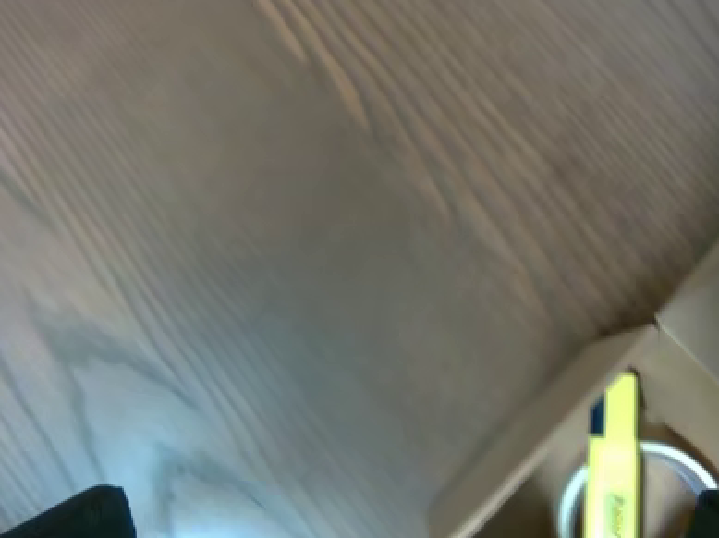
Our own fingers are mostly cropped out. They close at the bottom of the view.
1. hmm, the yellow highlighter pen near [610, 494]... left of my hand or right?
Right, I think.
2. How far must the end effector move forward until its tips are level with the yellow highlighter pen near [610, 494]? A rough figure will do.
16 centimetres forward.
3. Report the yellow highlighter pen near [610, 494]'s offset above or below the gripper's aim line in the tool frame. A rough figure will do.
Move the gripper 14 centimetres down.
